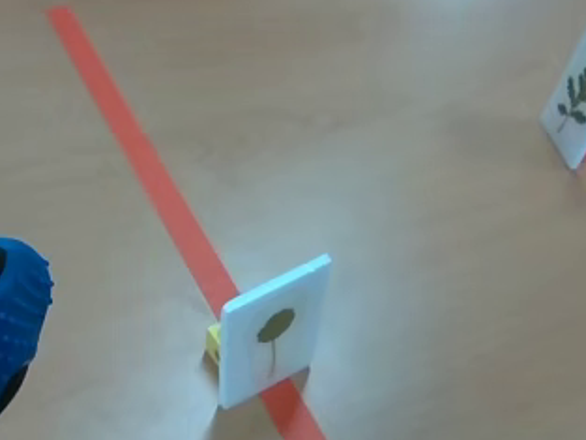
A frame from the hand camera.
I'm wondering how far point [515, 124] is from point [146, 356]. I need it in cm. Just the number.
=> 32.8
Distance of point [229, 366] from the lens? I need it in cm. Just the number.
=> 34.0
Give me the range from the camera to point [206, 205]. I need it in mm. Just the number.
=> 452
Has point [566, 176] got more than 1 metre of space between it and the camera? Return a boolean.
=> False
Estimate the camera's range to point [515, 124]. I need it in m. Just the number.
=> 0.550
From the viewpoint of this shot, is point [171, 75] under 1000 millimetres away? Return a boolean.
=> True
